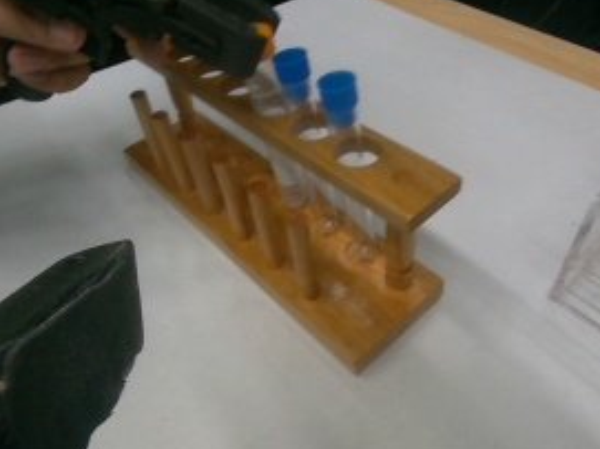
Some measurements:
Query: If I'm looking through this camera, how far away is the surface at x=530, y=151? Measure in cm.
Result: Around 33.8 cm.
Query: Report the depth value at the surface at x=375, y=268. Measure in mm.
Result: Roughly 260 mm from the viewpoint.
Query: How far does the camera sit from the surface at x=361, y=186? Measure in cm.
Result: Maybe 20.2 cm.
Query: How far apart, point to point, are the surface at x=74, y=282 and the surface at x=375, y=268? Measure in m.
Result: Somewhere around 0.203 m.
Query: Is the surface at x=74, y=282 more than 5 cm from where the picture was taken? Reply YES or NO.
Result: YES
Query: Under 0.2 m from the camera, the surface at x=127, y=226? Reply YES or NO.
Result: NO
